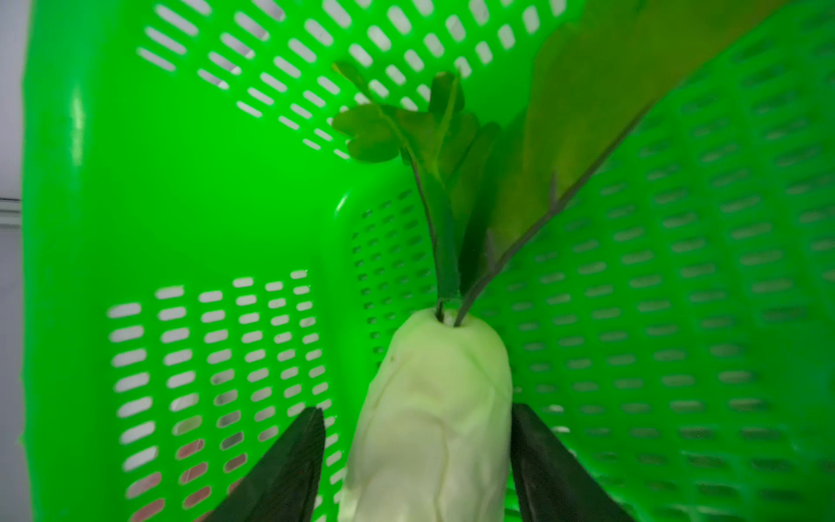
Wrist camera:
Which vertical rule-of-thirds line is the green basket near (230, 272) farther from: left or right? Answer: right
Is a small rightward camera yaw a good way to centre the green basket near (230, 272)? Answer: no
